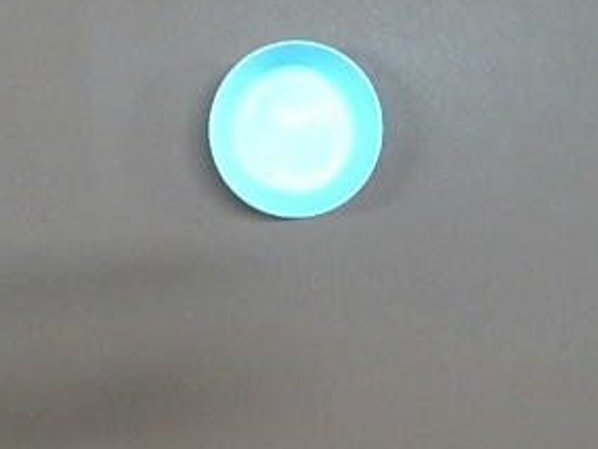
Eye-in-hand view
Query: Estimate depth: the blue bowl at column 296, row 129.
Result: around 600 mm
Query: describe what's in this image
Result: A round light-blue bowl or dish, brightly lit and overexposed in the middle, sits on a plain grey surface.
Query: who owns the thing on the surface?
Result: can't tell from the photo
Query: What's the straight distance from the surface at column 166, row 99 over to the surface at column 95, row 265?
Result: around 135 mm
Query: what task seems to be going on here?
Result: unclear, no action visible
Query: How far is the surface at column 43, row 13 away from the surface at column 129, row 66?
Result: around 71 mm
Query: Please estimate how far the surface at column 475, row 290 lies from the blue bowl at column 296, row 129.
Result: around 183 mm
